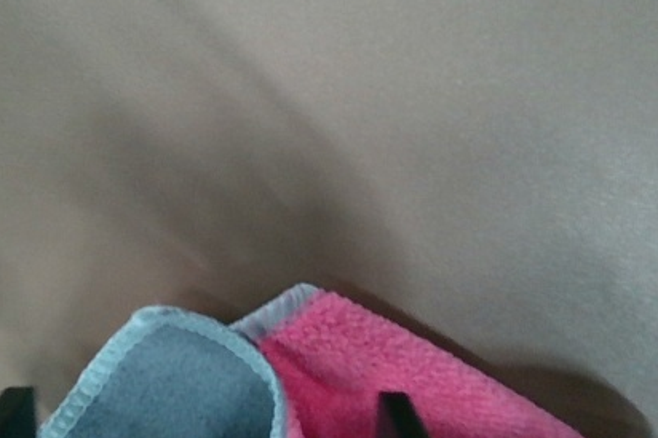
What left-right and up-down translation of the end effector aligns it with the towel located at (225, 435), leaving depth alone, in mm?
Answer: Right 3mm, down 9mm
